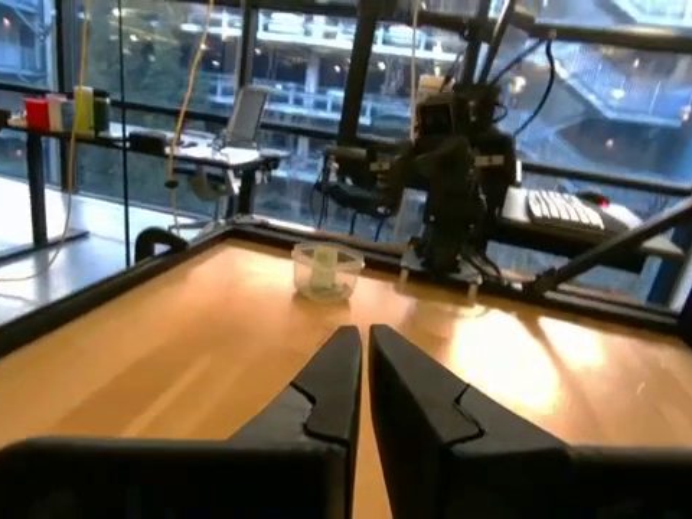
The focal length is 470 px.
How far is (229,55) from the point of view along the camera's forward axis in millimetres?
3164

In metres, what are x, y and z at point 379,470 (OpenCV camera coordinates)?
(0.024, 0.154, 0.341)

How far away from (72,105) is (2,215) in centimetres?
162.3

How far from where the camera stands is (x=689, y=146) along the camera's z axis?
9.463 feet

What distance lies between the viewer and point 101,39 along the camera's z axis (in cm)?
315.8

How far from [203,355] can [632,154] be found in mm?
3173

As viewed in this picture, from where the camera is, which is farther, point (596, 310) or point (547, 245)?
point (547, 245)

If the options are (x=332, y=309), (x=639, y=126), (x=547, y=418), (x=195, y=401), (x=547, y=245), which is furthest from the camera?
(x=639, y=126)

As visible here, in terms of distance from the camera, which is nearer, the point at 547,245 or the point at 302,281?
the point at 302,281

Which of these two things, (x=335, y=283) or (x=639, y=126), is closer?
(x=335, y=283)

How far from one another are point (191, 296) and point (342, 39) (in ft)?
9.54

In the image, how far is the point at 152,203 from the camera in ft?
11.16

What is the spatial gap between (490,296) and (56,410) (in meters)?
0.64

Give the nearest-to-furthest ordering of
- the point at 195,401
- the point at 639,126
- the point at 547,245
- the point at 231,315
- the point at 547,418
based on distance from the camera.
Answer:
the point at 195,401 → the point at 547,418 → the point at 231,315 → the point at 547,245 → the point at 639,126

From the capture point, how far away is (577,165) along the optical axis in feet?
9.77

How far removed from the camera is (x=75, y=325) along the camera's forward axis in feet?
1.50

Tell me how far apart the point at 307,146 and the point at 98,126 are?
133.8cm

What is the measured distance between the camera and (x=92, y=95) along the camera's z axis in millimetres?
2371

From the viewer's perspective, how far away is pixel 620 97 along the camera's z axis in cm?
284.8

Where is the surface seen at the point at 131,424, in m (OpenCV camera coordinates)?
(-0.162, 0.125, 0.337)

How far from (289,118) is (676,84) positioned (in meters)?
2.31

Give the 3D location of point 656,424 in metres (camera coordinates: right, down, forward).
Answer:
(0.308, 0.165, 0.486)

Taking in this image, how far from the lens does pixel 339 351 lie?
0.09 metres
